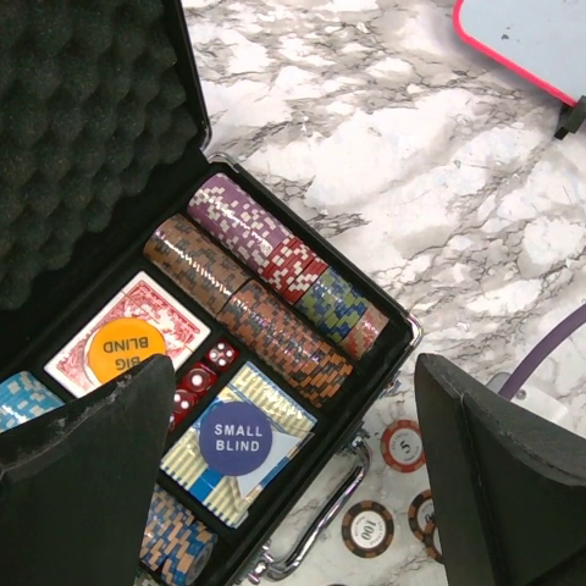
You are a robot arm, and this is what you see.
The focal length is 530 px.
What is the lateral distance, with direction, from the gripper tips to the orange Big Blind button at (128, 338)? 12.0 cm to the left.
Quick check: fingertips to the orange Big Blind button at (128, 338), along the approach axis, how far? Around 12.4 cm.
Which way should the end effector shift to line up with the case at (27, 329), left or right? Left.
How much approach distance remains between the fingertips and the case at (27, 329)? Around 11.8 cm.
